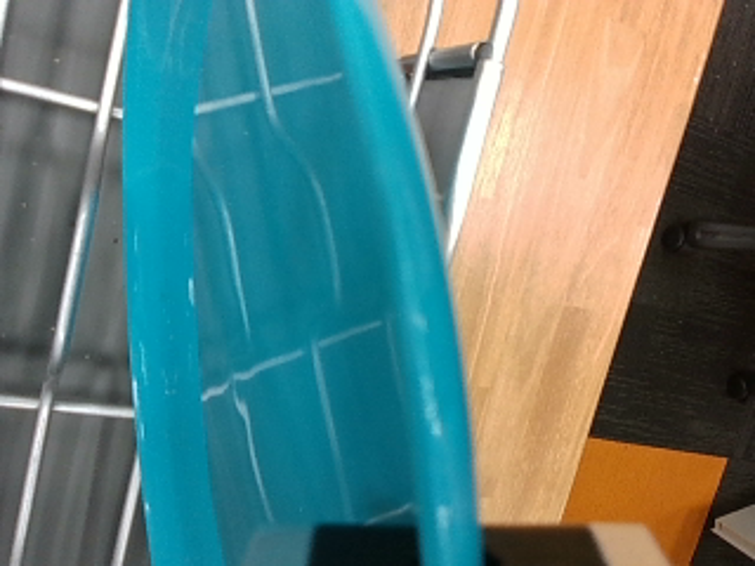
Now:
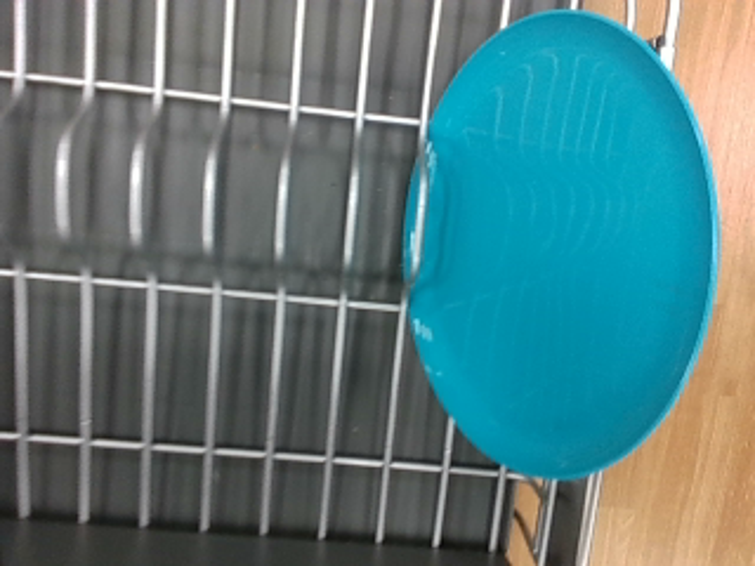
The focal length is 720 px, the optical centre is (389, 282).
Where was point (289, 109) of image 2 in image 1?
out of view
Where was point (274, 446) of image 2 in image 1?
out of view
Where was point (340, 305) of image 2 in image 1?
out of view
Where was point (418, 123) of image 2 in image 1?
[93, 108]
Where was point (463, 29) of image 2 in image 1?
out of view
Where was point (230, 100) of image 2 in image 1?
out of view
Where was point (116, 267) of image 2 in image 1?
out of view
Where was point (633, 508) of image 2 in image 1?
out of view
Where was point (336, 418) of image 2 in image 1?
out of view
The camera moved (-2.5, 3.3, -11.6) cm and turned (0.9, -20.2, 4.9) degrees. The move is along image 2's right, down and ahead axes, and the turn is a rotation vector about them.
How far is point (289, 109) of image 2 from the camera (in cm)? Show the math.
In image 1: out of view, so can't triangulate
Estimated depth: about 33.8 cm
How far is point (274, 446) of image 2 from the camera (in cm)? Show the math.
In image 1: out of view, so can't triangulate
Estimated depth: about 37.2 cm
